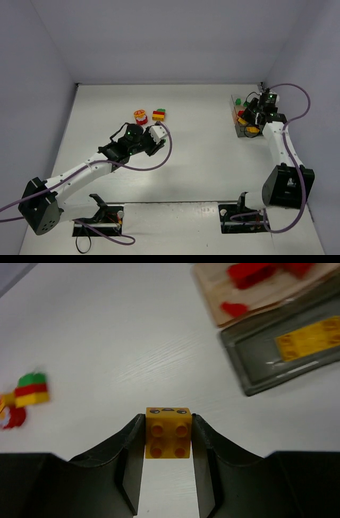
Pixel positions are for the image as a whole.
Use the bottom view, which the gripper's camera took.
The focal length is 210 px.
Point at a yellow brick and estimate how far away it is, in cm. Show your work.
Location: (308, 342)
Edge pixels: (306, 325), (316, 352)
Size in the image = √((316 − 306)² + (352 − 325)²) = 29 px
Actual size ≈ 3.2 cm
Depth = focal length × actual size / size in the image = 210 × 3.2 / 29 = 23.2 cm
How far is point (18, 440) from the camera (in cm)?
50.0
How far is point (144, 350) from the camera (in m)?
0.345
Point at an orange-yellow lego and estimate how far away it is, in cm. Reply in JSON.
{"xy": [168, 434], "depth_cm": 13.9}
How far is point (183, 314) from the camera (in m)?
0.315
